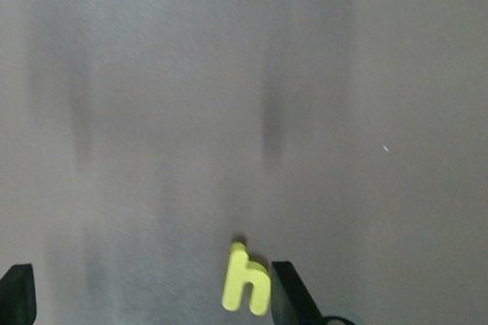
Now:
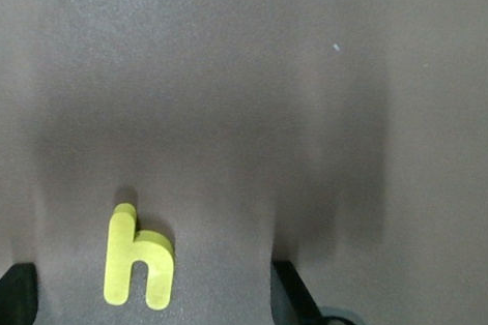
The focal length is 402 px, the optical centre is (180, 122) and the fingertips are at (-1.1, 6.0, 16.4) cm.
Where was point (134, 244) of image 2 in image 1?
[245, 270]
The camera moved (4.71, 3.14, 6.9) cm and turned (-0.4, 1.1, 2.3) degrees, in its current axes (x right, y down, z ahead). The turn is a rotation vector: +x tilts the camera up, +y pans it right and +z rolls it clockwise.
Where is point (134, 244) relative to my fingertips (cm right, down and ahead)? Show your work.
Same point in image 1: (245, 270)
Lens distortion: small
With the camera's turn undone = (245, 270) rotated by (0.4, -1.1, -2.3) degrees = (243, 264)
Shift in x = 243 - 134 = 109 px
Pixels from centre = 243 - 180 = 63 px
Depth = (focal length · move right - pixels from centre · move ahead) / shift = (402 · 4.71 - 63 · 6.9) / 109 = (1893.42 - 434.7) / 109 = 1458.72 / 109 = 13.4 cm
Right of the camera = (x - centre x) · depth / focal length = (134 - 180) · 13.4 / 402 = -1.5 cm
Down from the camera = (y - centre y) · depth / focal length = (244 - 122) · 13.4 / 402 = 4.1 cm
Offset = (right, down, depth) - fingertips = (-1.5, 4.1, 13.4) - (-1.1, 6.0, 16.4) = (-0.4, -1.9, -3.0) cm
Between the fingers? no
